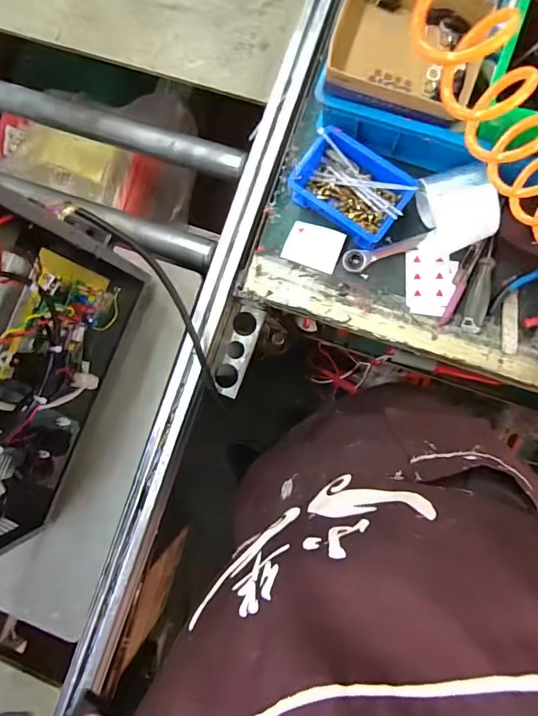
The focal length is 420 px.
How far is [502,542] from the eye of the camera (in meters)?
0.212

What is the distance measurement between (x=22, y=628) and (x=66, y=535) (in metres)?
0.508

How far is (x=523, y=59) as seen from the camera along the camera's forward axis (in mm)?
511

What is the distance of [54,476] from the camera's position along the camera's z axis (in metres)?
0.641

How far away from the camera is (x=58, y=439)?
2.056 feet

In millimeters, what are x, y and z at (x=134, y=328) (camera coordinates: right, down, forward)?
(-207, -46, 646)

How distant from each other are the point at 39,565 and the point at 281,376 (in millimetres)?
795

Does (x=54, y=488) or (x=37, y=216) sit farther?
(x=54, y=488)

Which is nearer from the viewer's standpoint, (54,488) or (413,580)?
(413,580)

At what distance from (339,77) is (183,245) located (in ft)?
1.026

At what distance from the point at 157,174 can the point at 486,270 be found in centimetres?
63.3

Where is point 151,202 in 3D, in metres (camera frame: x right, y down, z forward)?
(-0.236, -0.313, 0.849)

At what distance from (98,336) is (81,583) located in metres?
0.391

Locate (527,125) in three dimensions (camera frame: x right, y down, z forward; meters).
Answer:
(0.234, -0.211, 0.382)

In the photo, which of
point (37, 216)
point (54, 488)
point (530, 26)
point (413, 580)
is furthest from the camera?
point (54, 488)

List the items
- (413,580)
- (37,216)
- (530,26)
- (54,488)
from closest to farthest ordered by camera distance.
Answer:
(413,580) → (37,216) → (530,26) → (54,488)

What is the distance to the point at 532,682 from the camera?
0.500ft

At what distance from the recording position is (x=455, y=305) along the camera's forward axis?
1.904 ft

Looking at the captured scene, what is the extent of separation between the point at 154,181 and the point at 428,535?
81.8 centimetres

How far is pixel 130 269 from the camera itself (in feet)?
1.858

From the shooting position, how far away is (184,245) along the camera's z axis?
0.666 m

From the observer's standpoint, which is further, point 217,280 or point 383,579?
point 217,280

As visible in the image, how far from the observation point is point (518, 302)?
57.6 centimetres
